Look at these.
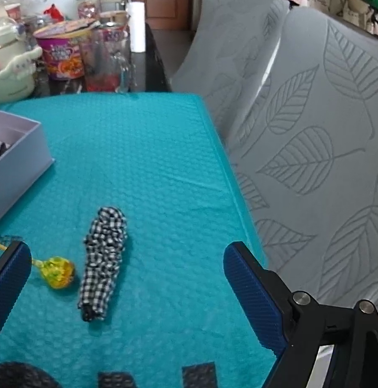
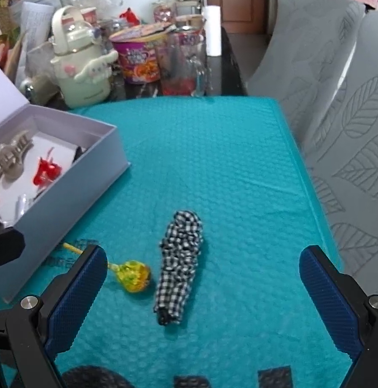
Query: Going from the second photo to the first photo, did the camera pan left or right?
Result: right
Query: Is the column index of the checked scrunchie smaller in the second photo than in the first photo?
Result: no
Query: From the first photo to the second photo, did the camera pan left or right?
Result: left
